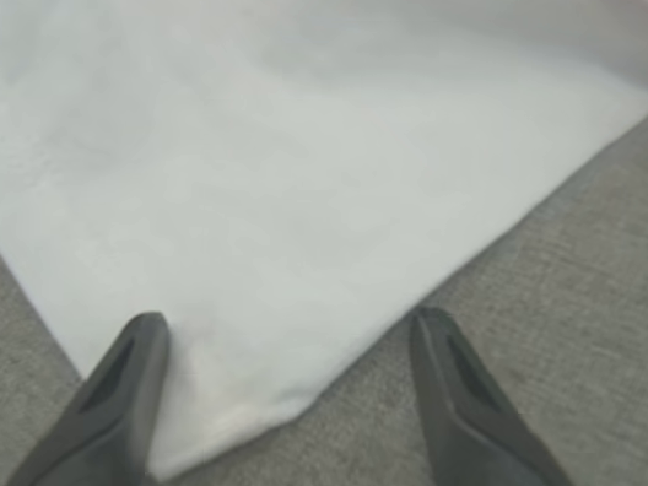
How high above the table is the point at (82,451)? It's 21mm up.
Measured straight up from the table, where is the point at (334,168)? It's 0mm up.
